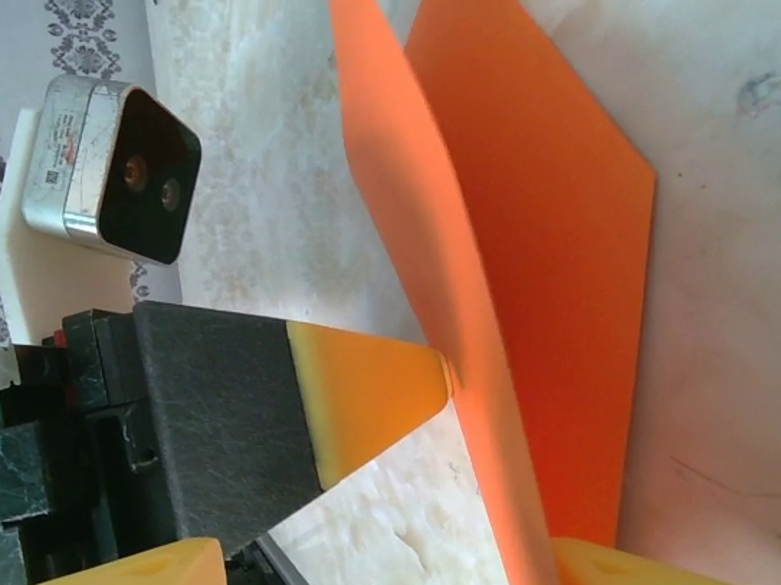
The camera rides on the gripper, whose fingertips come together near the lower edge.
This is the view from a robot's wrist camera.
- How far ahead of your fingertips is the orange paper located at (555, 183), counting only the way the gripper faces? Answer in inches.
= 2.6
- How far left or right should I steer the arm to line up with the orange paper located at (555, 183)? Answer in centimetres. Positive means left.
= -4.1
